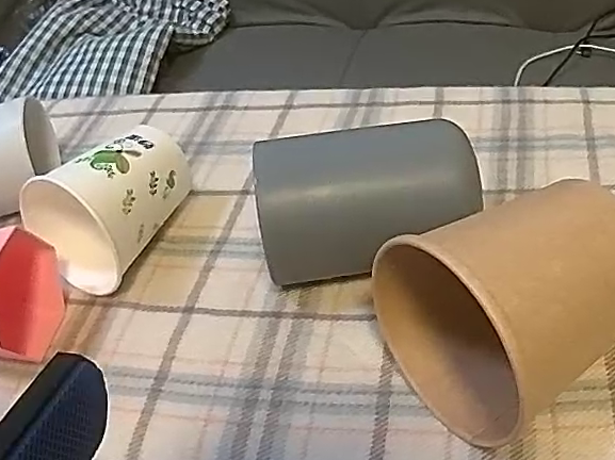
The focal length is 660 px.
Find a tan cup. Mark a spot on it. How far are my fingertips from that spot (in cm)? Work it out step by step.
Where the fingertips would meet: pixel (388, 353), depth ≈ 12.9 cm
Tan cup: pixel (498, 305), depth ≈ 20.2 cm
Ahead = object depth − fingertip depth = 20.2 − 12.9 = 7.3 cm
Right of the fingertips ≈ 3.5 cm
Down from the fingertips ≈ 0.5 cm
Total distance = √(ahead² + right² + down²) = √(7.3² + 3.5² + 0.5²) = 8.1 cm
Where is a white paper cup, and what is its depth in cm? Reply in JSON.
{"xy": [95, 209], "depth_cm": 28.7}
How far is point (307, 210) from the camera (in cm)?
28.3
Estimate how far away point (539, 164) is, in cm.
38.2
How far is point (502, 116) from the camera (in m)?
0.425
